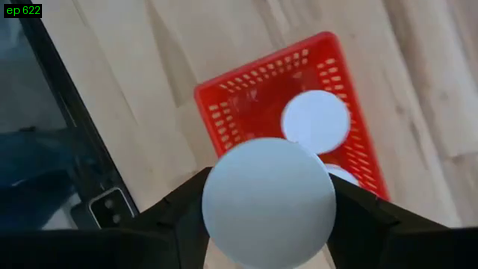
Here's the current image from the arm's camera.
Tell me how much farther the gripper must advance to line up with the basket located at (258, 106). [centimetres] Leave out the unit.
13.8
